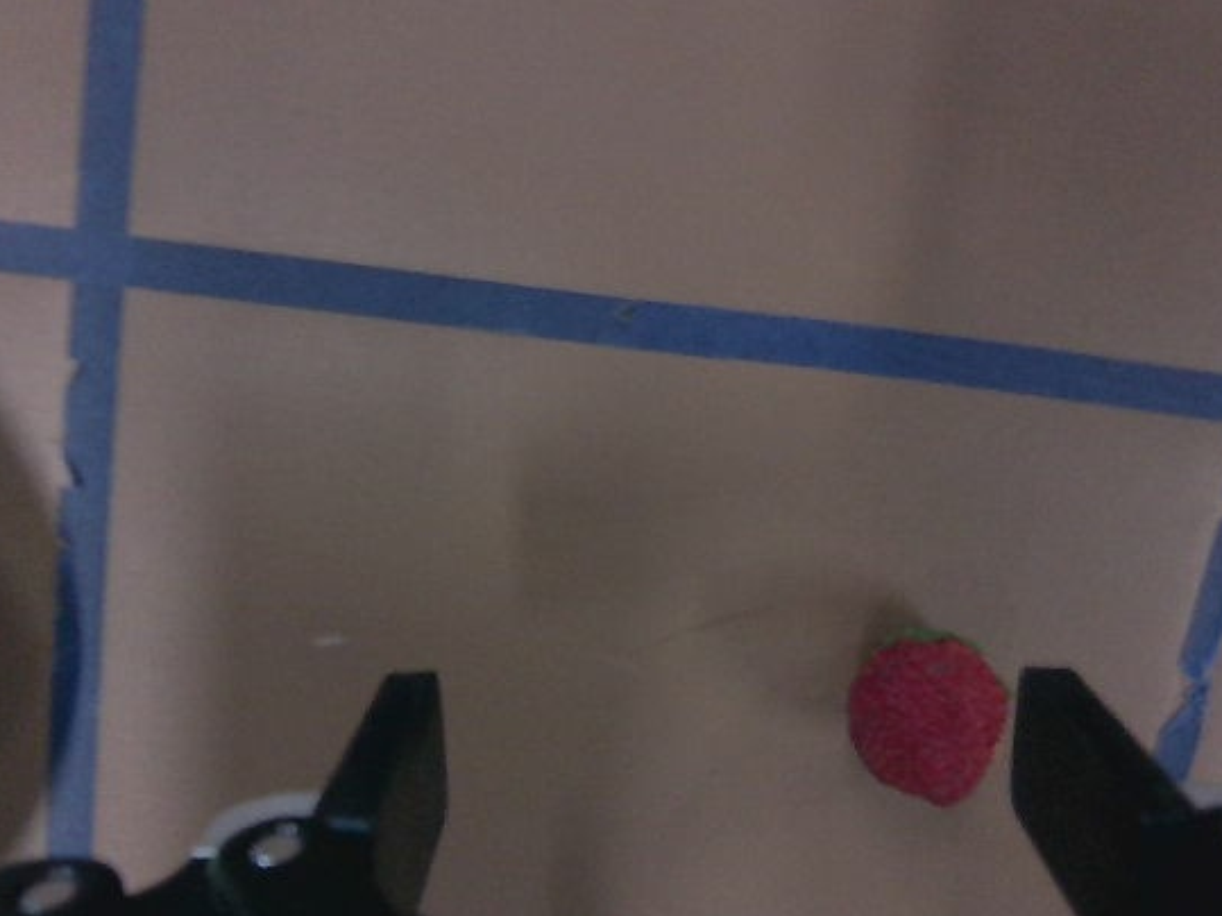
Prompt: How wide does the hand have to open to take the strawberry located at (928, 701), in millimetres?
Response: The strawberry located at (928, 701): about 28 millimetres.

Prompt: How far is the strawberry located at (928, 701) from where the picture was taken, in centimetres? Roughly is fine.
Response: That's 20 centimetres.

